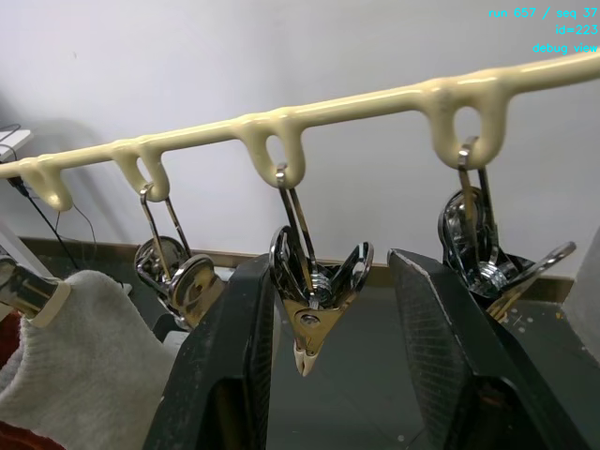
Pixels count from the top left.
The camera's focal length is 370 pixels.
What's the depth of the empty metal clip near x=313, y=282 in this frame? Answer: about 10.8 centimeters
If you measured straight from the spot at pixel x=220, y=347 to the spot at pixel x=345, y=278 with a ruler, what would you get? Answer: about 5.0 centimeters
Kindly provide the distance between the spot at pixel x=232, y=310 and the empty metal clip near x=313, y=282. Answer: about 3.9 centimeters
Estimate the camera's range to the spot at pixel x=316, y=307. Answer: about 11.0 centimeters
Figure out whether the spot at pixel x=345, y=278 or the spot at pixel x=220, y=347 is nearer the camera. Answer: the spot at pixel x=220, y=347
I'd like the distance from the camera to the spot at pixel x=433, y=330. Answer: about 7.4 centimeters
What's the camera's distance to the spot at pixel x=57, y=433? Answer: about 17.4 centimeters
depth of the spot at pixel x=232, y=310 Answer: about 7.3 centimeters
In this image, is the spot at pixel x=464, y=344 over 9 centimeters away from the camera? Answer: no
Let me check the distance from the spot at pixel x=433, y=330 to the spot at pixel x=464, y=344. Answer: about 1.1 centimeters
